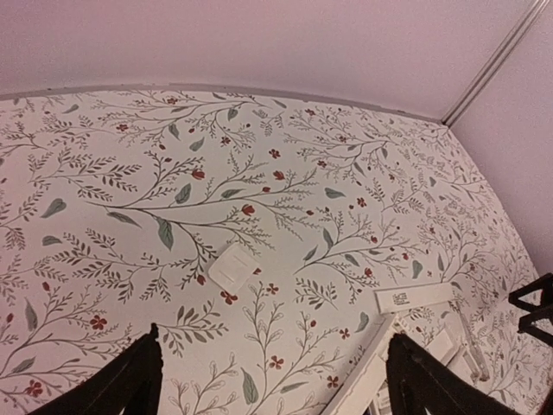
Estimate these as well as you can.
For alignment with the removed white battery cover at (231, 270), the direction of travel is left.
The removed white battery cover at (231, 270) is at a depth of 286 mm.
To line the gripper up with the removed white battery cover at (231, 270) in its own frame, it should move 43 mm to the left and 96 mm down.
